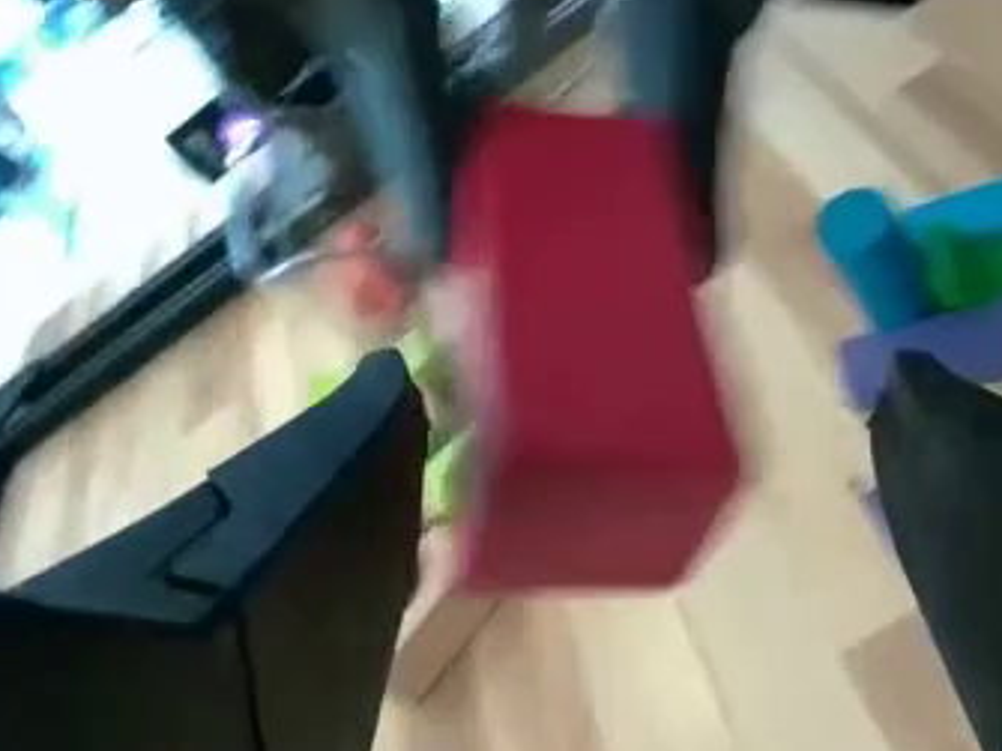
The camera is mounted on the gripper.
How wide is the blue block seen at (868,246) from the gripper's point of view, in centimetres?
2.6 centimetres.
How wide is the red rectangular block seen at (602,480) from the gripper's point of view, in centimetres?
2.7 centimetres.
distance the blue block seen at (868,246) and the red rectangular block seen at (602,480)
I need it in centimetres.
25.1 centimetres.
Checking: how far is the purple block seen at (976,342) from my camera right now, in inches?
13.1 inches.
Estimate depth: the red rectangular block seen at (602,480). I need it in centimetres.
9.8 centimetres.
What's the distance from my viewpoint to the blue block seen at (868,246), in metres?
0.328 metres.
